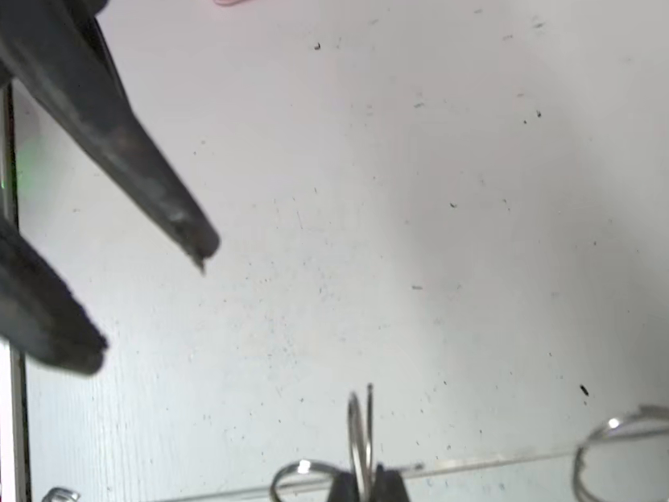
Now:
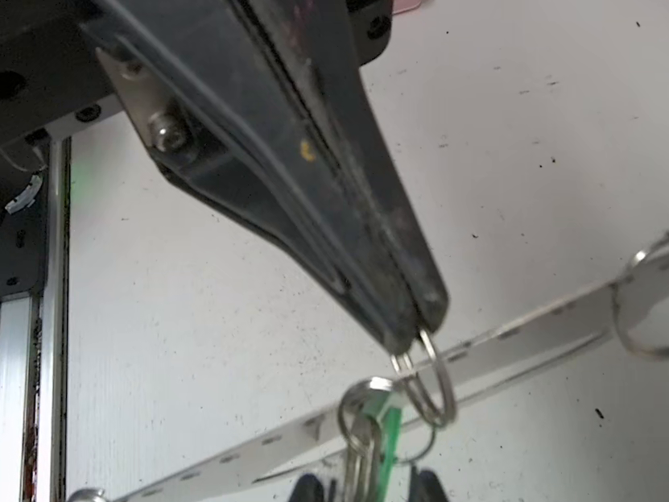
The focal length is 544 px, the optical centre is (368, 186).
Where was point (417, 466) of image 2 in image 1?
[383, 466]
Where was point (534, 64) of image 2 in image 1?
[518, 4]
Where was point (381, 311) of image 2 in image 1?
moved
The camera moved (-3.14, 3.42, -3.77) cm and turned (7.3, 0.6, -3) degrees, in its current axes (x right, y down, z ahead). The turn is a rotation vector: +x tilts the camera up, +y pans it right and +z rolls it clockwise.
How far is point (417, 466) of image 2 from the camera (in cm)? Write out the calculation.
In image 1: (383, 466)
Lens distortion: small, but non-square pixels can throw off triangulation
Depth ~ 37.1 cm
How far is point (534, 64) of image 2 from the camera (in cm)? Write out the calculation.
In image 1: (518, 4)
Lens distortion: small, but non-square pixels can throw off triangulation
Depth ~ 60.7 cm
